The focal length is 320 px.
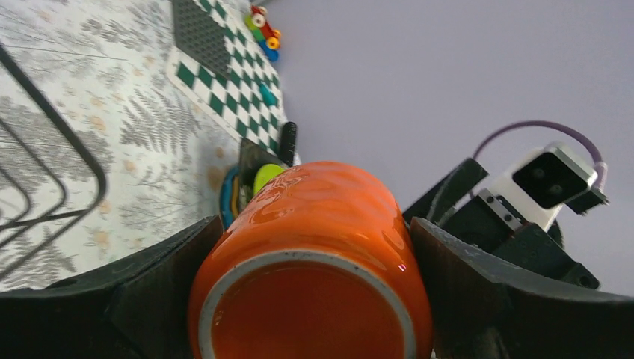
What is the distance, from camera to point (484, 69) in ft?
2.401

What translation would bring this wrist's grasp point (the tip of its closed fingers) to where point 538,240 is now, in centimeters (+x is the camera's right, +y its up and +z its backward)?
(17.8, -2.7, -10.5)

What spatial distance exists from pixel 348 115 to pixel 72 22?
601 mm

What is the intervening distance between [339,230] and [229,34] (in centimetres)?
73.3

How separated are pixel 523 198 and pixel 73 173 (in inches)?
16.95

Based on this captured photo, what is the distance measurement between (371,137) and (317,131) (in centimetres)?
15.1

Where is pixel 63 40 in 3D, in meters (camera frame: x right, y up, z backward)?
(-0.282, 0.158, -0.352)

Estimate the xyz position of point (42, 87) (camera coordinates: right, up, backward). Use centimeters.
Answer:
(-27.6, 9.5, -31.8)

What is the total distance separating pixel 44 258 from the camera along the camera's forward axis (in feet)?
0.917

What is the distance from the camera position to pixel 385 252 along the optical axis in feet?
0.312

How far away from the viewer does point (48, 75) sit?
0.326 m

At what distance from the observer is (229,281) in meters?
0.092

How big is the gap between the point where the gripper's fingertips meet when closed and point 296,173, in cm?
2.5

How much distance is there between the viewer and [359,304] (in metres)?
0.092

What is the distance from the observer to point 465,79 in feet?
2.452

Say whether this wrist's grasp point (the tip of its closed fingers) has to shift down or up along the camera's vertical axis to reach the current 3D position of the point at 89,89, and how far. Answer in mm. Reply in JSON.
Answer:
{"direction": "up", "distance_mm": 126}

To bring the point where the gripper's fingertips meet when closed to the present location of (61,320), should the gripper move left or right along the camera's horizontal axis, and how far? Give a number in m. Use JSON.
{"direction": "left", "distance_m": 0.043}

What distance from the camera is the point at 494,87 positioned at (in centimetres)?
73.0

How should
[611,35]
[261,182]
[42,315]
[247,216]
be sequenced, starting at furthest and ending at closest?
[611,35] → [261,182] → [247,216] → [42,315]

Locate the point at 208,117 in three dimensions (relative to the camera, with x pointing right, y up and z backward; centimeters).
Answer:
(-19.0, 11.4, -55.3)

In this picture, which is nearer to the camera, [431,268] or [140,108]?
[431,268]

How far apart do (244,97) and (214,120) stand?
5.71 inches

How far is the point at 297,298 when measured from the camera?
0.307 feet

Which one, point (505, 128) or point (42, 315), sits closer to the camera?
point (42, 315)

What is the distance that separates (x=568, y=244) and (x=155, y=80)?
2.919 feet

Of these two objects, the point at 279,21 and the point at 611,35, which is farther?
the point at 279,21

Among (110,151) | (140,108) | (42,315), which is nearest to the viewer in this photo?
(42,315)
